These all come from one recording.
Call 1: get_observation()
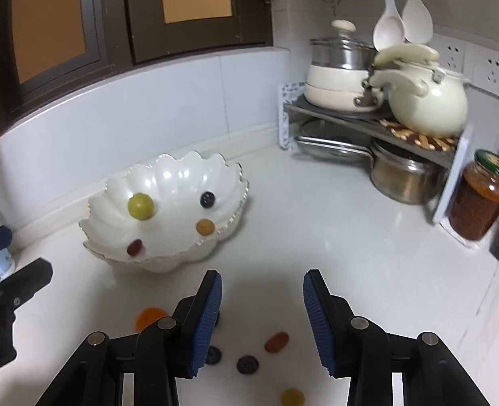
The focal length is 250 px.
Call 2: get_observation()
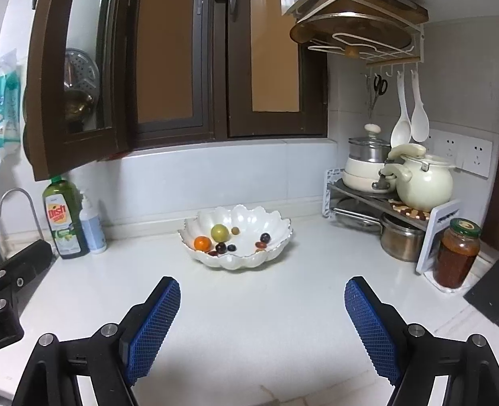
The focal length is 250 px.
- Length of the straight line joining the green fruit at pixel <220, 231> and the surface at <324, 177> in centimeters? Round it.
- 36 cm
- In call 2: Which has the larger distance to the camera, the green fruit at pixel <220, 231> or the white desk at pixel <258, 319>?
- The green fruit
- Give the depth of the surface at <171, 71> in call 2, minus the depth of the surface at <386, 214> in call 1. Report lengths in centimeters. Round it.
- 34 cm
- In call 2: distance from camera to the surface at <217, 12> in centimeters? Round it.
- 62 cm
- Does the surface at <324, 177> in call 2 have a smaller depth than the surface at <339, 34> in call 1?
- No
